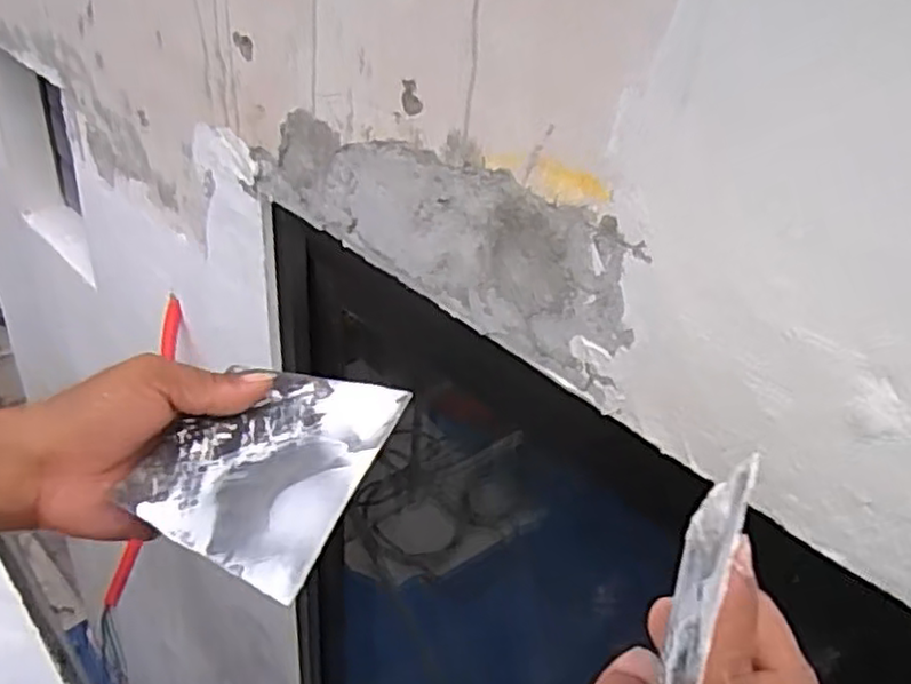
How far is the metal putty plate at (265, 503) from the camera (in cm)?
39.5
